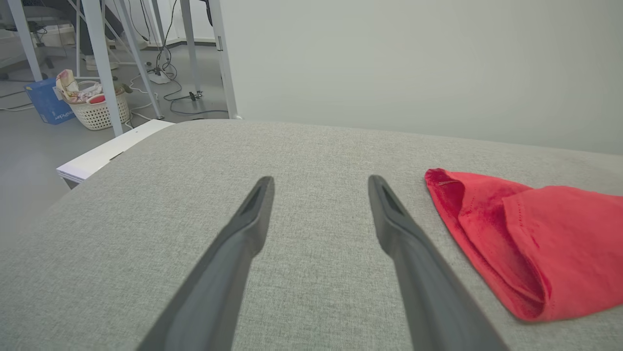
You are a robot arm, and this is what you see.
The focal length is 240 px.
By what amount is the point at 60,48 deeper than the point at 567,282?
A: 341 cm B: 190 cm
Answer: B
How much distance lies between the blue box at 48,100 and the point at 332,337, point to point?
A: 345 cm B: 166 cm
Answer: B
Tell me the distance from the camera to the blue box at 48,100.
A: 192 cm B: 109 cm
Answer: B
Along the viewing direction, how far away is the point at 421,83?
A: 56 cm B: 28 cm C: 14 cm D: 112 cm
Answer: A
